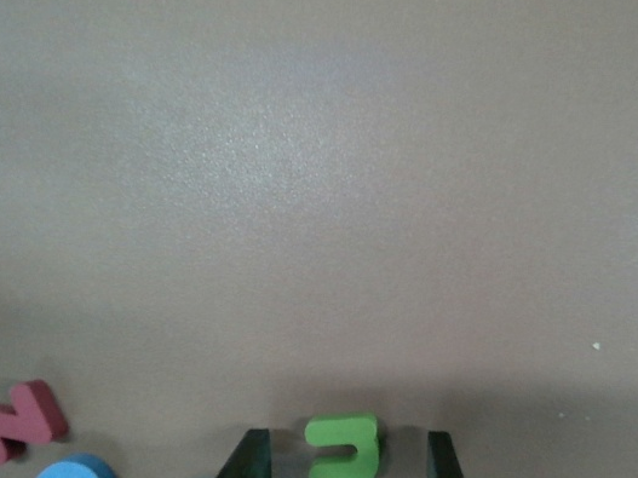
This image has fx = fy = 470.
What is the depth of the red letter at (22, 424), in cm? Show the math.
Physical size ~ 1.9 cm
Edges: (9, 391), (30, 443)
Apparent size = sqrt((30 - 9)**2 + (443 - 391)**2) = 56 px
Depth = focal length * physical size / apparent size = 470 * 1.9 / 56 = 15.9 cm
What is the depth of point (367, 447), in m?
0.156
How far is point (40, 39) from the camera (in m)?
0.164
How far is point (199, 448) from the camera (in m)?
0.163
